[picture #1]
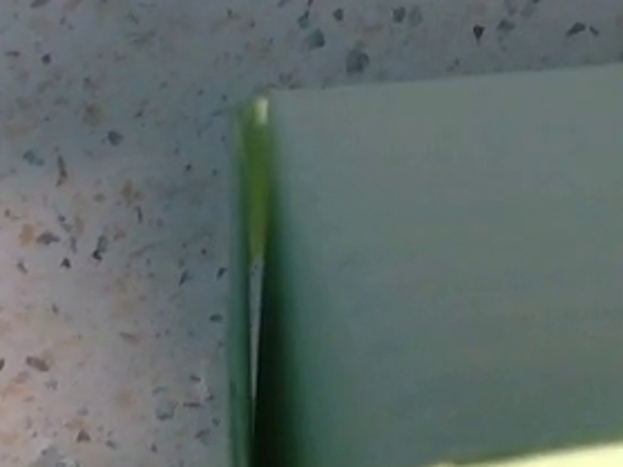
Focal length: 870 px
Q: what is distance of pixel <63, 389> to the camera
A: 14.0 centimetres.
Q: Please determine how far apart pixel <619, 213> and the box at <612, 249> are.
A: 0.5 centimetres.
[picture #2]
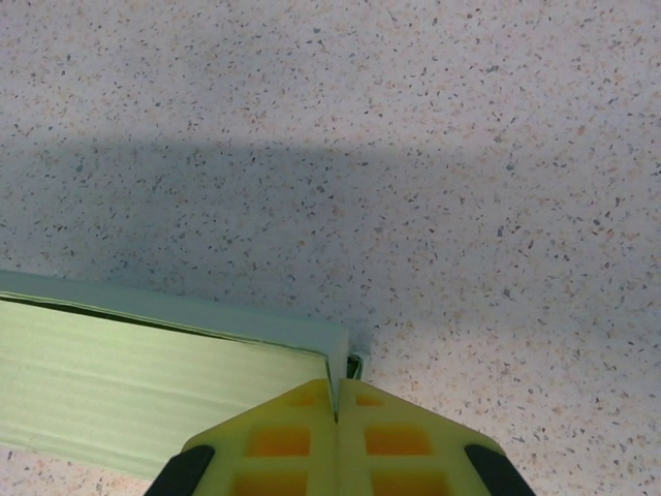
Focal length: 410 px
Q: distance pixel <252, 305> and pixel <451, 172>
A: 13.0 centimetres.
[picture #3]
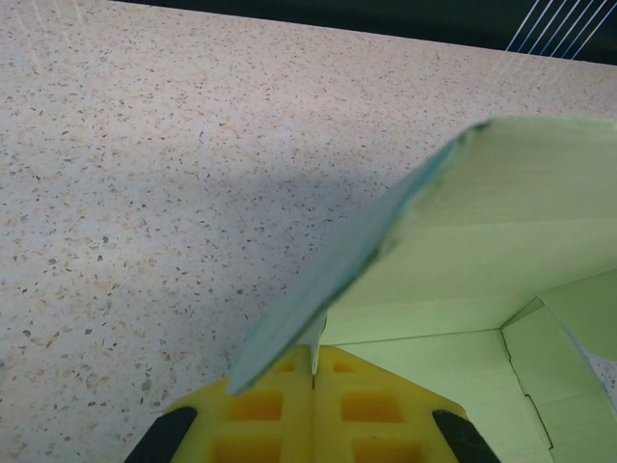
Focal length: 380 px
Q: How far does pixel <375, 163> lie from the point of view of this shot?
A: 28.9 centimetres.
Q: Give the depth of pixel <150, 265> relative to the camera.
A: 20.3 centimetres.
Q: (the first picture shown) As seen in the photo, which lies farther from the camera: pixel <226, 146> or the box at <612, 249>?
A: Pixel <226, 146>.
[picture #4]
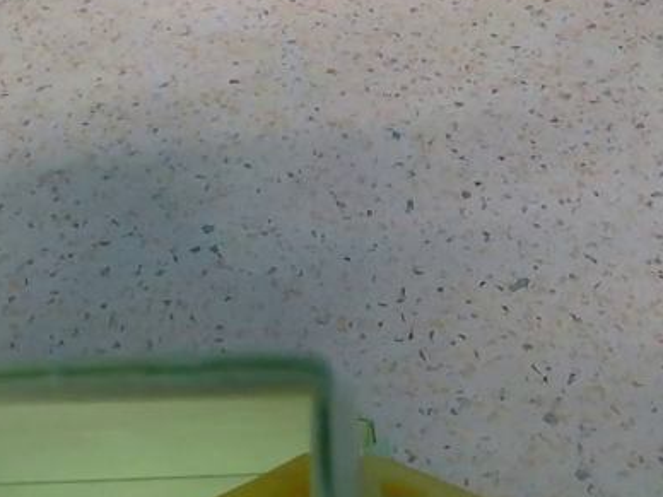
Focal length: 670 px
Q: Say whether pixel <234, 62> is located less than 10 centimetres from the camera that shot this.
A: No.
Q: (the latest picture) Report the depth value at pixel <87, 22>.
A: 29.8 centimetres.
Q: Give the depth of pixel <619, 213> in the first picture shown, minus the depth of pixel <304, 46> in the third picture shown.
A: -30.1 centimetres.
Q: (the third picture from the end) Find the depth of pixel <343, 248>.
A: 21.8 centimetres.
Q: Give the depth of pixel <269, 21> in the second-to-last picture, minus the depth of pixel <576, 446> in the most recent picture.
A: 19.0 centimetres.
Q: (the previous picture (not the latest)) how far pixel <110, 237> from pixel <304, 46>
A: 26.7 centimetres.
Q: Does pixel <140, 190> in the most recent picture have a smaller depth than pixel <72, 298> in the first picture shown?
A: No.
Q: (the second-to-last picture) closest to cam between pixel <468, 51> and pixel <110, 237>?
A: Pixel <110, 237>.
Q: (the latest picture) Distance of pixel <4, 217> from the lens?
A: 24.9 centimetres.
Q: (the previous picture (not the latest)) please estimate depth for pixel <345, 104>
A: 32.6 centimetres.
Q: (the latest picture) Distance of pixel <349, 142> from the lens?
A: 25.3 centimetres.
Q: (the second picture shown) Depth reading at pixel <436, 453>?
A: 6.3 centimetres.
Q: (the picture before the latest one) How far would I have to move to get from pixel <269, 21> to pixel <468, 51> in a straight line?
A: 23.5 centimetres.
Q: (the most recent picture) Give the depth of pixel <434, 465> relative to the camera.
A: 19.4 centimetres.
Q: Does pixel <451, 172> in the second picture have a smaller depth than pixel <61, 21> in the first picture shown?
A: No.
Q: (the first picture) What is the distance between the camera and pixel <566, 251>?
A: 6.4 centimetres.
